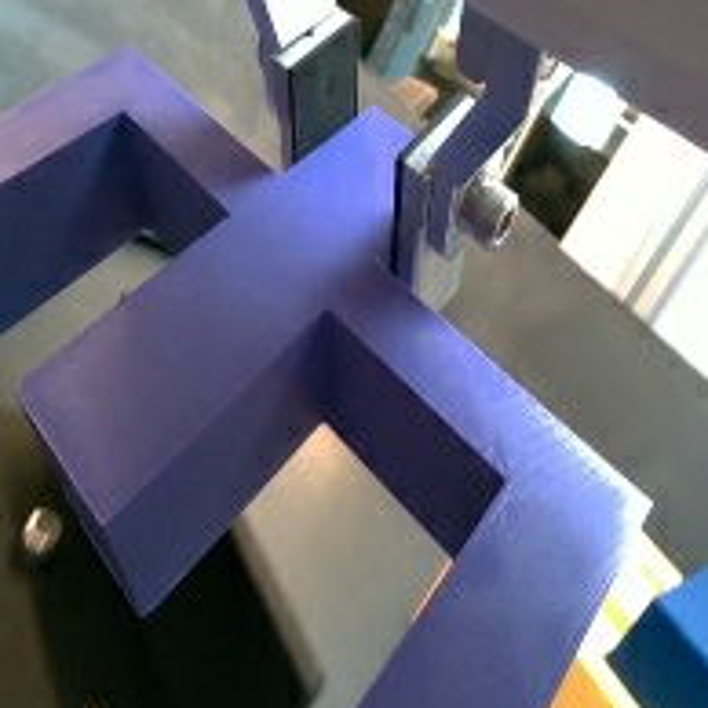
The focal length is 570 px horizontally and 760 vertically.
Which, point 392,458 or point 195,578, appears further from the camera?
point 195,578

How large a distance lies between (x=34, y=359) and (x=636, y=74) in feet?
0.735

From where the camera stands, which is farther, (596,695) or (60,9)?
(60,9)

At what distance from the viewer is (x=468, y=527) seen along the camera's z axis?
10.8 cm

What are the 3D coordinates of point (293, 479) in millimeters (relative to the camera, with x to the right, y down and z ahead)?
(-30, 47, 282)

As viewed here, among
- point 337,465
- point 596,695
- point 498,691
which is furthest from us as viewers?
point 337,465

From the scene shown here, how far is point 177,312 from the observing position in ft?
0.357

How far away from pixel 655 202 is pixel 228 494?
578 millimetres

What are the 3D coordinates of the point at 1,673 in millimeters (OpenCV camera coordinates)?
(-82, 56, 129)

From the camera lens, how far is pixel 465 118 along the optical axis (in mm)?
111

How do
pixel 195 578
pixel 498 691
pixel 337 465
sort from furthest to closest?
1. pixel 337 465
2. pixel 195 578
3. pixel 498 691

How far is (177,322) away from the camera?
0.107 metres

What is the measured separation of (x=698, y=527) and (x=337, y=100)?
0.443 meters

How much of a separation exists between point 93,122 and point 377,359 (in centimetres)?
8.9

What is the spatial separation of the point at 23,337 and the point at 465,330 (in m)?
0.439

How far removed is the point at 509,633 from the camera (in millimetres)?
82

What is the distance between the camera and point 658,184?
574 millimetres

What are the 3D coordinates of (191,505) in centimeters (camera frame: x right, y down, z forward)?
(-3.0, 2.1, 10.4)

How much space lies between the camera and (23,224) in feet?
0.445

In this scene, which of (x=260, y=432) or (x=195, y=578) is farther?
(x=195, y=578)

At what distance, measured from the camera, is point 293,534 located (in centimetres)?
25.1

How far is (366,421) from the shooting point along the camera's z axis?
0.120 metres

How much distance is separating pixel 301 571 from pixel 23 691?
12.1 centimetres
